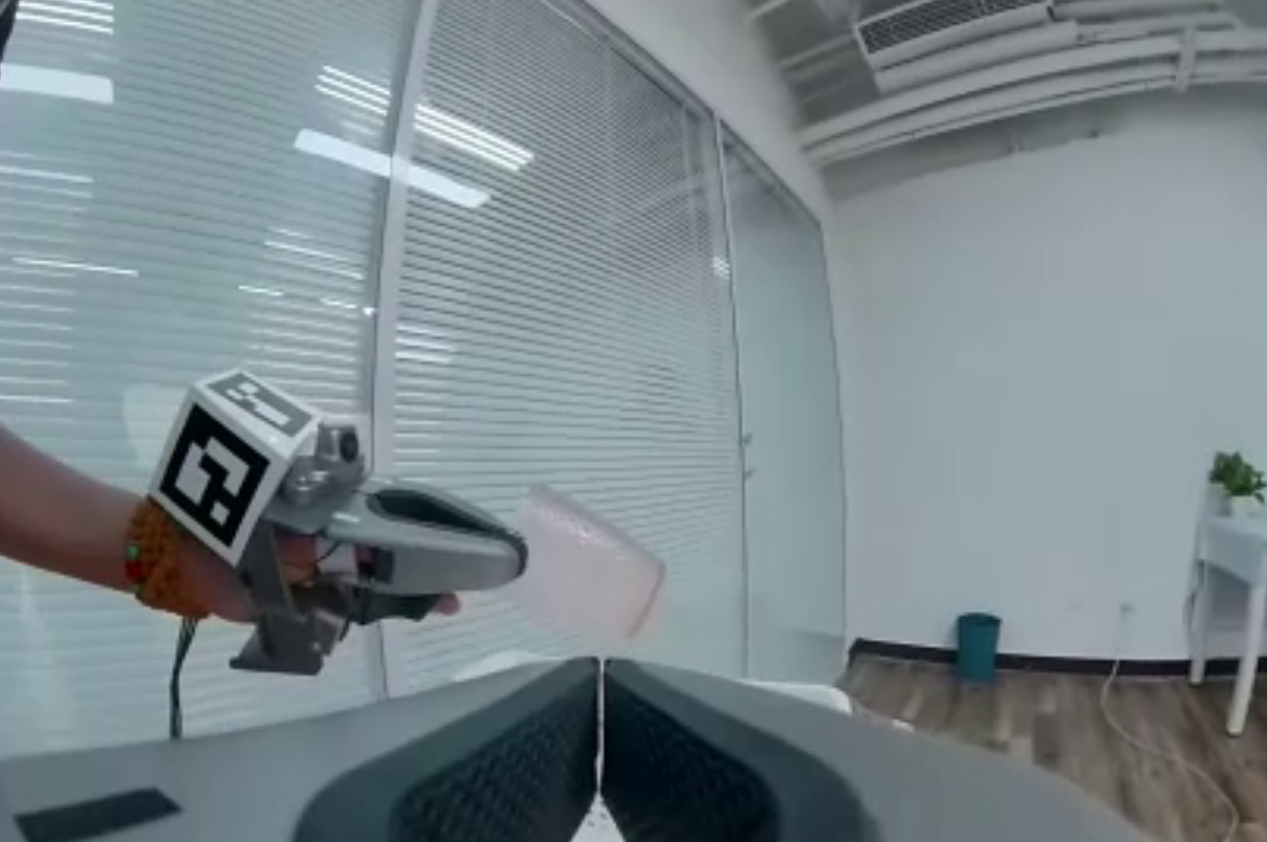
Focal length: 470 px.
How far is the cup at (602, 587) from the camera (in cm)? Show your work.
Physical span ≈ 8.6 cm
Edge pixels: (525, 541), (649, 615)
Apparent span = √((649 − 525)² + (615 − 541)²) = 144 px
Depth = focal length × physical span ÷ apparent span = 470 × 8.6 ÷ 144 = 28.1 cm
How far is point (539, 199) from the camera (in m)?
0.91
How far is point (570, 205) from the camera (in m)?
0.98
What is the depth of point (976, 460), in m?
1.95
